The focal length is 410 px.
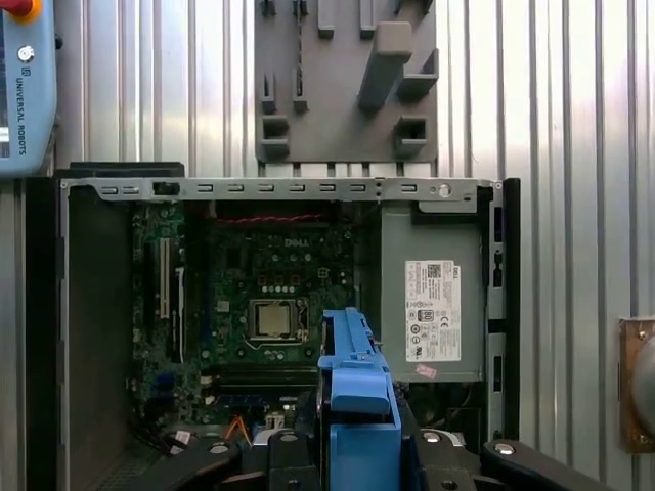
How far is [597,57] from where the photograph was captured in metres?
0.473

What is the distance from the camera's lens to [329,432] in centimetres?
12.4

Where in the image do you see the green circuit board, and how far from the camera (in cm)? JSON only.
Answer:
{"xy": [256, 297], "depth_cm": 44.4}

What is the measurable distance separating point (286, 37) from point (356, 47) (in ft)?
0.264

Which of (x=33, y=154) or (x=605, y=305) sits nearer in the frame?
(x=33, y=154)

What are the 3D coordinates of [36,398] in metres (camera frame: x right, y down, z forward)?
(-0.208, 0.106, 0.286)

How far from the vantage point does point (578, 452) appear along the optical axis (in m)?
0.472

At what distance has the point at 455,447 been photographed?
4.28 inches

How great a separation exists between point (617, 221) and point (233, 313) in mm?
459

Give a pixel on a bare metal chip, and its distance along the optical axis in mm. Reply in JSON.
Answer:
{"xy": [273, 320], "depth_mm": 442}

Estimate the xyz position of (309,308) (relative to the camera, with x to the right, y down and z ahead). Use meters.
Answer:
(-0.020, 0.064, 0.446)

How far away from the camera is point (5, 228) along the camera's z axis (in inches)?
17.86

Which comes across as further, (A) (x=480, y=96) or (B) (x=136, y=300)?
(A) (x=480, y=96)

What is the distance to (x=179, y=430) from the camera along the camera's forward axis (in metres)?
0.432

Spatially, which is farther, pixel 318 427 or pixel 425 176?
pixel 425 176

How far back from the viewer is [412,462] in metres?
0.105

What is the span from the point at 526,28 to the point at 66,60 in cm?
53.4

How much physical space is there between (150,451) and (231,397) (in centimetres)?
9.9

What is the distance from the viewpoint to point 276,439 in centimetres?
10.5
